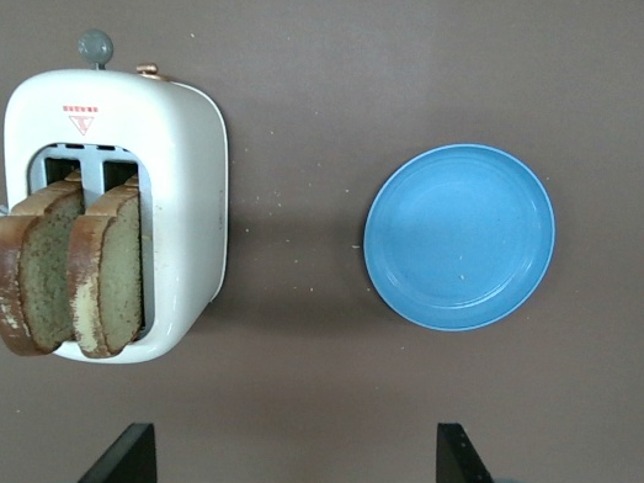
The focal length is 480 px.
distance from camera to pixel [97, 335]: 30.6 cm.
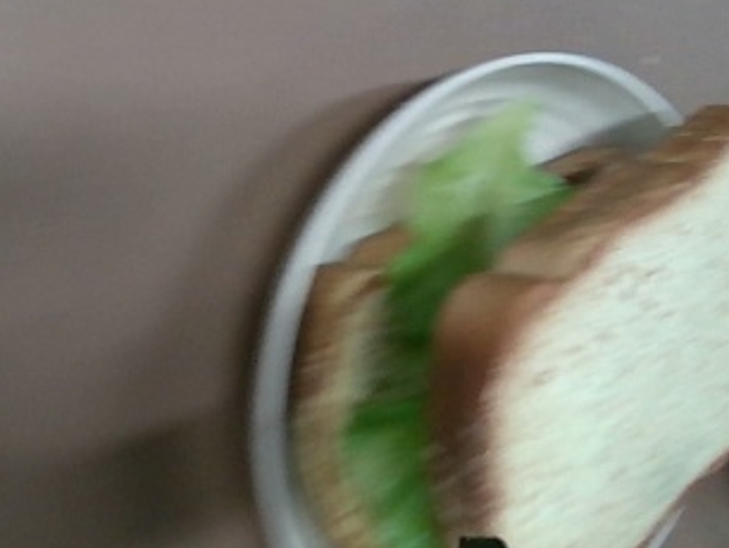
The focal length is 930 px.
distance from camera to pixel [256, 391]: 27.1 cm.
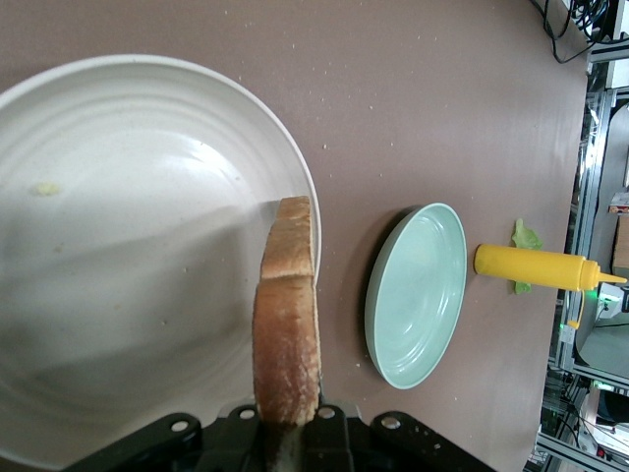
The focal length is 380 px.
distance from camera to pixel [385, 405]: 42.8 cm.
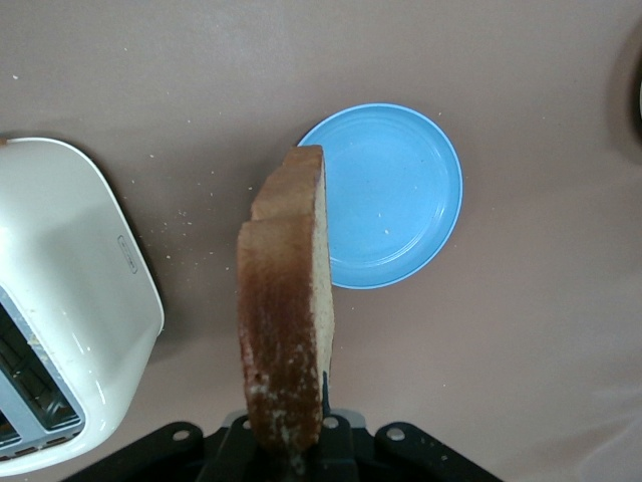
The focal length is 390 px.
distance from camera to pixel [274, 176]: 15.5 cm.
